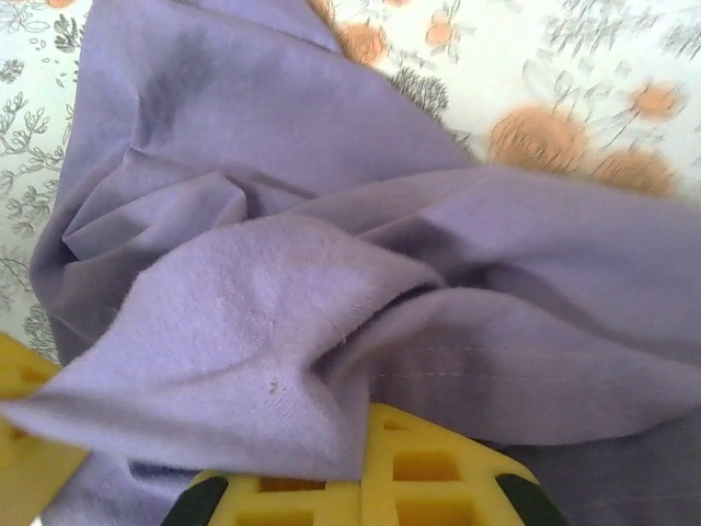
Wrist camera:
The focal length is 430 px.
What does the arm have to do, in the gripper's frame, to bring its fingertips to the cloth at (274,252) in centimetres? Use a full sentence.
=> The gripper-frame move from the fingertips to the cloth at (274,252) is 1.6 centimeters left, 4.0 centimeters up and 0.4 centimeters forward.
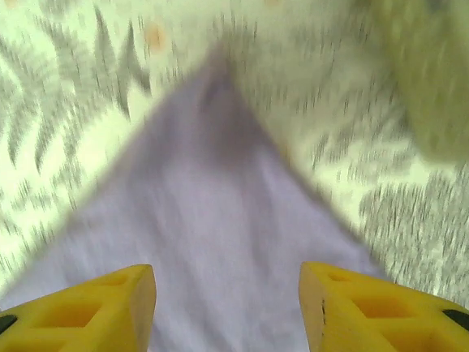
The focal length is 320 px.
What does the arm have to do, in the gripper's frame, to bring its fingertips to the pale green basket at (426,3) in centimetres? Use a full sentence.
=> The gripper-frame move from the fingertips to the pale green basket at (426,3) is 8.1 centimeters right, 7.4 centimeters up and 7.0 centimeters forward.
